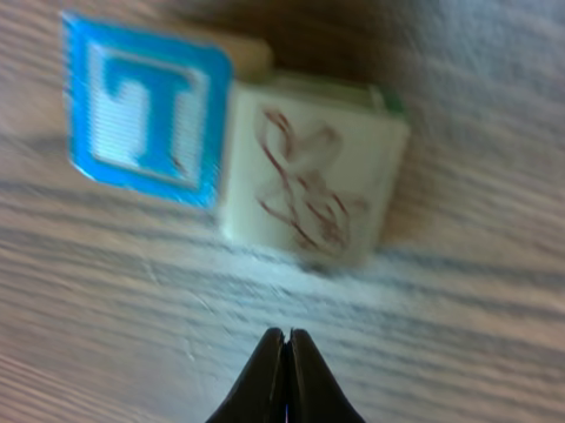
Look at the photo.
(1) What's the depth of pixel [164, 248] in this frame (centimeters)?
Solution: ~12.0 centimeters
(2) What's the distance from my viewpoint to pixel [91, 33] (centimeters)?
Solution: ~6.5 centimeters
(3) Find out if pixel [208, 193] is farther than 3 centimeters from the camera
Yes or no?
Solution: yes
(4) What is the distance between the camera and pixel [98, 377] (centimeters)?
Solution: ~15.5 centimeters
